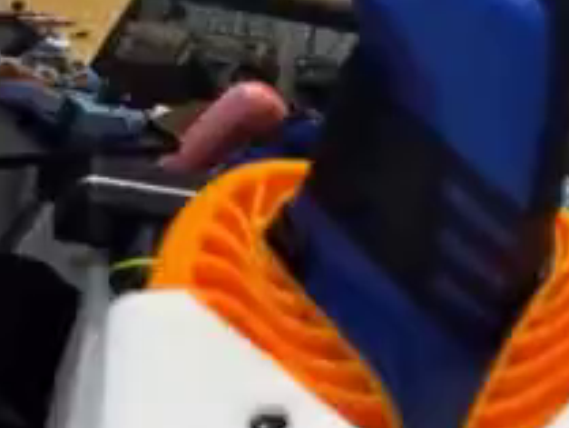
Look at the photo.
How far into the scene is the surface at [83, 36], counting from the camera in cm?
166.4 cm

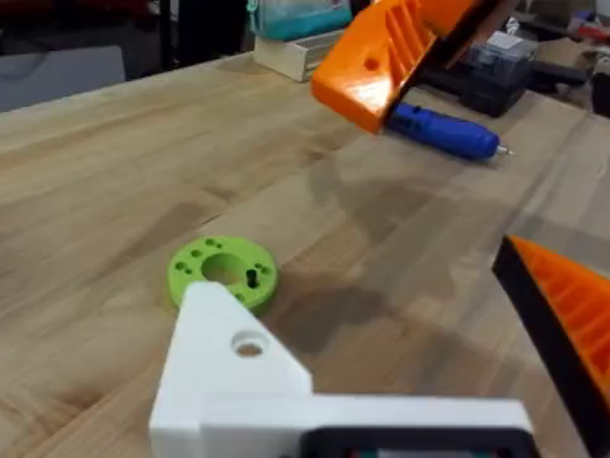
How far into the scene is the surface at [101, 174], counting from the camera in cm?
48.4 cm

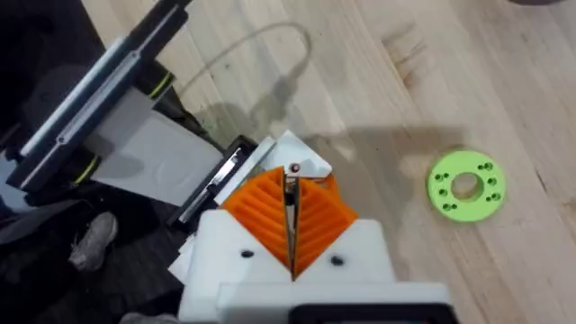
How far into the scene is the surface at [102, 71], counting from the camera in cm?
15.9 cm

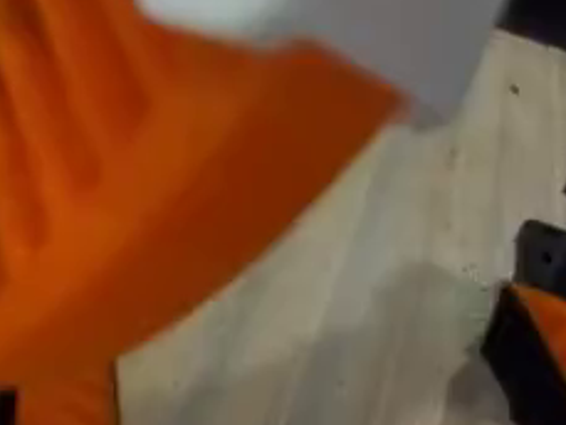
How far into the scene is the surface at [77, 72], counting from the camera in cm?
9.8 cm

